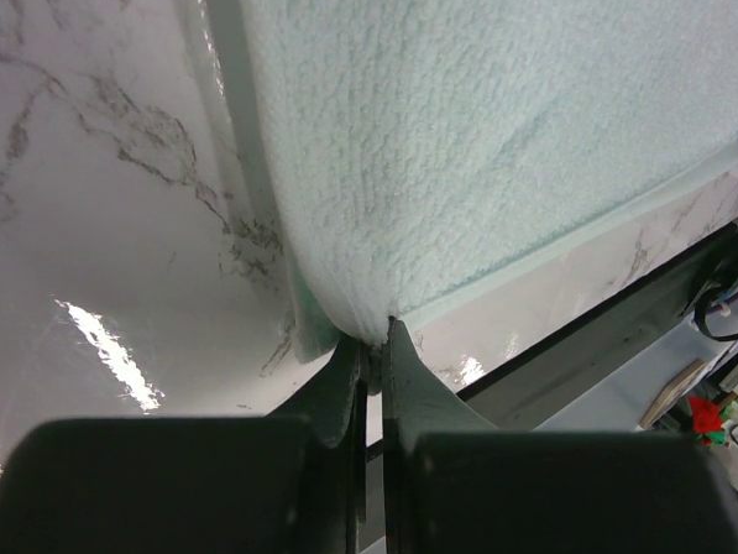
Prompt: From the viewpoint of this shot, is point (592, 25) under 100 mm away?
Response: No

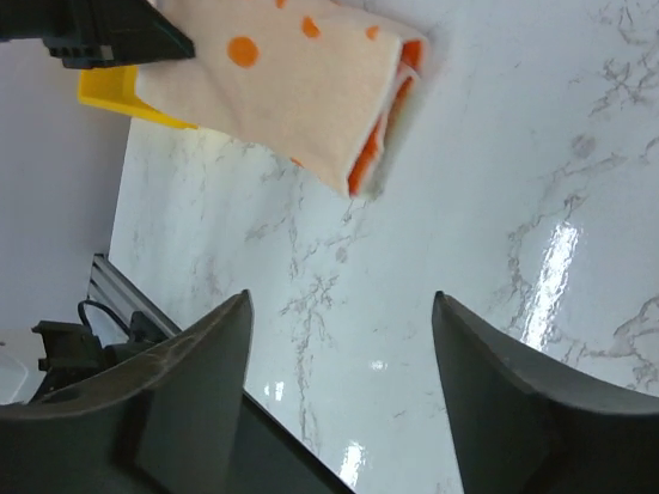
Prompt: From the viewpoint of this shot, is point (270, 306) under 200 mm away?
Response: No

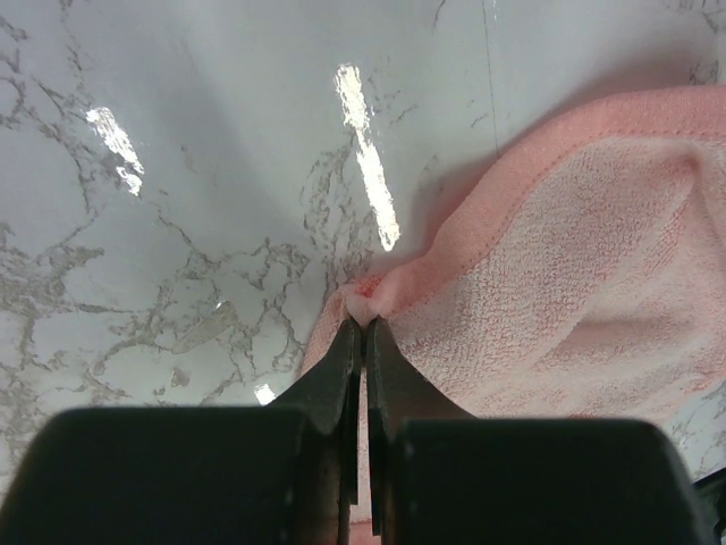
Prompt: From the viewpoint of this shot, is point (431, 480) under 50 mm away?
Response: Yes

